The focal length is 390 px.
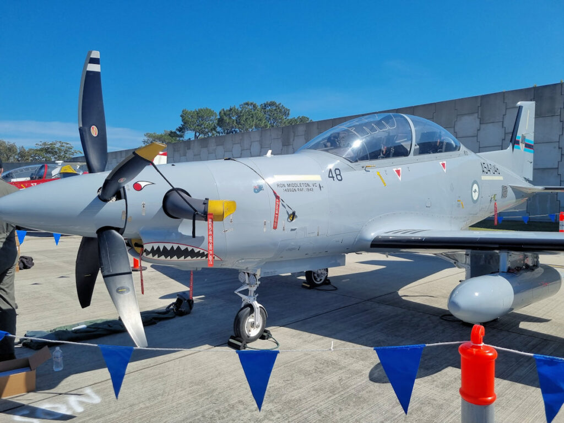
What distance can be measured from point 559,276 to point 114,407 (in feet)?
19.9

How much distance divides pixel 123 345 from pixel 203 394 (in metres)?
1.70

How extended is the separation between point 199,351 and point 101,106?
292 cm

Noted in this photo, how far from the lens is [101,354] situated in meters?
4.53

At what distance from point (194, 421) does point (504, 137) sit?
17852mm

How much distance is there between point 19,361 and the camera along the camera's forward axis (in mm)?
3809

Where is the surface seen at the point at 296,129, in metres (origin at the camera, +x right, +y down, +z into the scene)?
(0.92, -5.17, 24.61)

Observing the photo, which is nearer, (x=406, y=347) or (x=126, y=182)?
(x=406, y=347)

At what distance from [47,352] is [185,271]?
5391 millimetres

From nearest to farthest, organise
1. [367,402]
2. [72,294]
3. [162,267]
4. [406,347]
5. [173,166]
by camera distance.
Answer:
[406,347] < [367,402] < [173,166] < [72,294] < [162,267]

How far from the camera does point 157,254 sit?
3939 mm

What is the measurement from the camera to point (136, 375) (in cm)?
396

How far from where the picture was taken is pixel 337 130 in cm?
566

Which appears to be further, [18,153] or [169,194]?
[18,153]

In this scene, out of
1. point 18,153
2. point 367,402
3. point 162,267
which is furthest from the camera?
point 18,153

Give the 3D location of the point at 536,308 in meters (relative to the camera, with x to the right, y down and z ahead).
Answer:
(4.10, 1.56, 6.26)

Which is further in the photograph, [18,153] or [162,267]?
[18,153]

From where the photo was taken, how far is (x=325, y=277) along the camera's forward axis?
793 cm

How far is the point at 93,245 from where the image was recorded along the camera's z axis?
161 inches

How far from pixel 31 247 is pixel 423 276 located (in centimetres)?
1324

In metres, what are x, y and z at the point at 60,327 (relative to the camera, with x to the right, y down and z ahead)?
(-2.99, 1.56, 5.25)

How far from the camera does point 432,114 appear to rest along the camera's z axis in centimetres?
1906

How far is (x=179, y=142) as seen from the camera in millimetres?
35031
